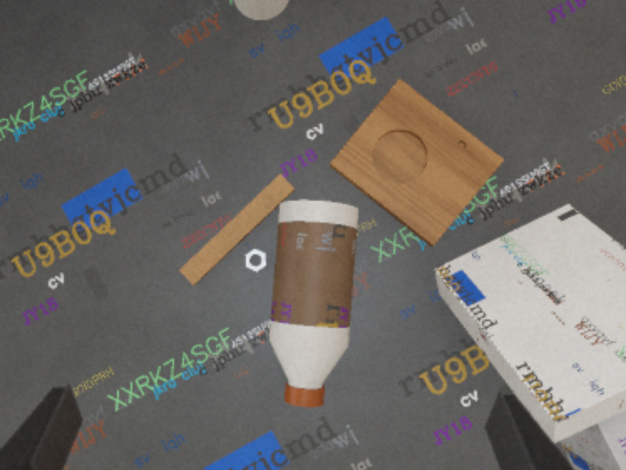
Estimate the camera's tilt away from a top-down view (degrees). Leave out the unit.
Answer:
6
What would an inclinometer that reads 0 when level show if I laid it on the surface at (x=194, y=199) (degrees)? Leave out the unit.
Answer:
0
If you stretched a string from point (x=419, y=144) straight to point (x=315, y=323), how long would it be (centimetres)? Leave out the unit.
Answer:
17
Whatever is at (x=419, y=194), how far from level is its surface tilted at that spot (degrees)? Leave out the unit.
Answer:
0
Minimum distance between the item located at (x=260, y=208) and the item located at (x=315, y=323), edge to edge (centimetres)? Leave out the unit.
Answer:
1
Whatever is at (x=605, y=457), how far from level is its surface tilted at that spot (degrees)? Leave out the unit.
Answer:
89
